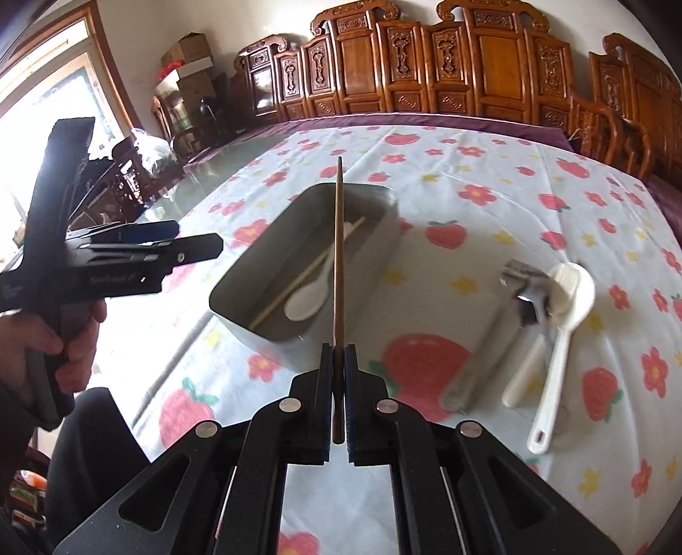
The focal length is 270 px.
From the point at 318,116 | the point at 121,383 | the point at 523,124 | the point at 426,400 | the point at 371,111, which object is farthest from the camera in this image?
the point at 318,116

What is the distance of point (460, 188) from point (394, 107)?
105.6 centimetres

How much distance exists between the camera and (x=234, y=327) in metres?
0.207

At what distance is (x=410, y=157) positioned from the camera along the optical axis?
45.5 centimetres

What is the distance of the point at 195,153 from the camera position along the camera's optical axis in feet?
4.889

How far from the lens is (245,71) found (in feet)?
4.531

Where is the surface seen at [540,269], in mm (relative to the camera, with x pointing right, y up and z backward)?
(213, 11, -228)

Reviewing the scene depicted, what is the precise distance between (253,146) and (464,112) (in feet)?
3.035

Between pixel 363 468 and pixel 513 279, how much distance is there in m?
0.206

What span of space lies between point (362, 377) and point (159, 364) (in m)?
0.285

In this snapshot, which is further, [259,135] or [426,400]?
[259,135]

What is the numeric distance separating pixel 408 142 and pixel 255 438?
580mm

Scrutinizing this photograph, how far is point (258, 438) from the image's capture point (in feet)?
0.202

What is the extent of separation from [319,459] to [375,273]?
0.207m

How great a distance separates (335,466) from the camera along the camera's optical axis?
158 millimetres

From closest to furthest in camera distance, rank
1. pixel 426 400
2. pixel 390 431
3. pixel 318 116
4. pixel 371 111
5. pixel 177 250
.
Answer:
pixel 390 431 < pixel 177 250 < pixel 426 400 < pixel 371 111 < pixel 318 116

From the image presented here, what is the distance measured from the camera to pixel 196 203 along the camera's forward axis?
56.6 cm

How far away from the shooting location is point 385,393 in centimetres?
8.9

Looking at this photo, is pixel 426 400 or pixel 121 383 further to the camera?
pixel 121 383

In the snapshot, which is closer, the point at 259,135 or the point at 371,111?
the point at 371,111

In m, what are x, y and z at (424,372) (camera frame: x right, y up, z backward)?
(0.066, -0.074, -0.194)

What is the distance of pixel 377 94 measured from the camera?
1.118 metres

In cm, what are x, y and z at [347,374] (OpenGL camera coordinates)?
(0.3, -3.7, -9.8)
